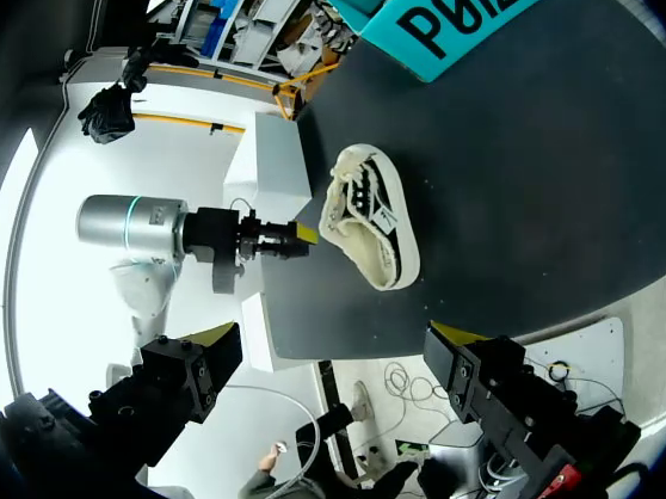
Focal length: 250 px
Prompt: I'd like to know the width of the shoe at <372, 225>.
Response: Approximately 5.5 inches.

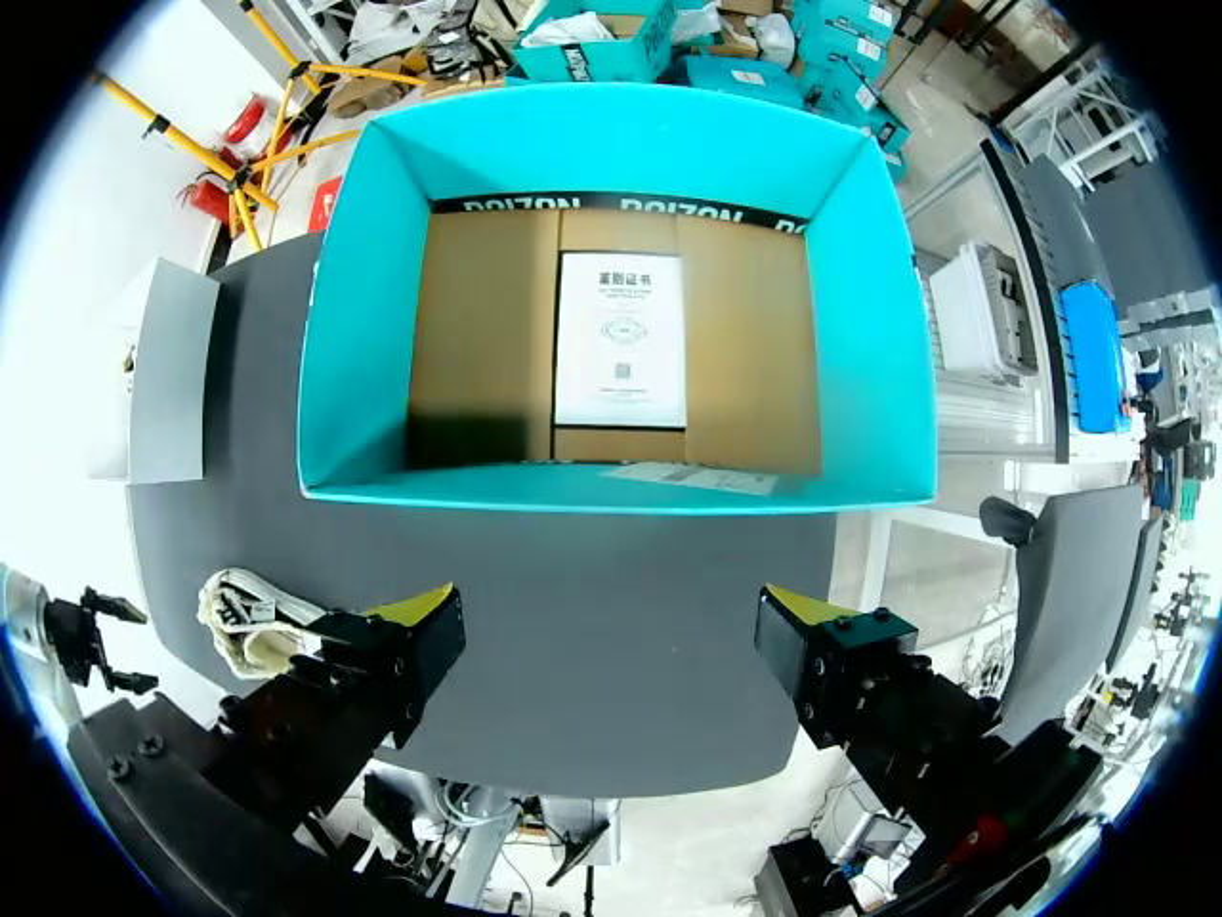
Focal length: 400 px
Prompt: I'd like to know the width of the white printed card at <623, 341>.
Response: Approximately 4.5 inches.

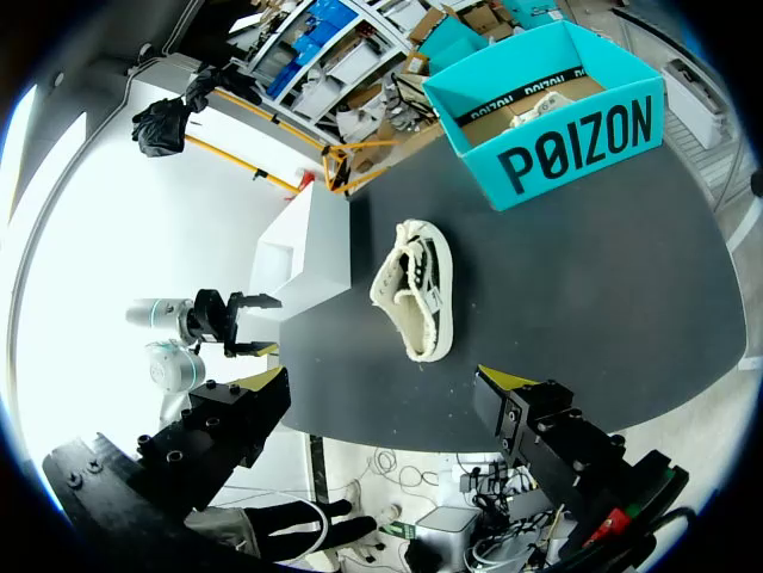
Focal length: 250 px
Prompt: I'd like to know the width of the sneaker at <417, 287>.
Response: Approximately 5.5 inches.

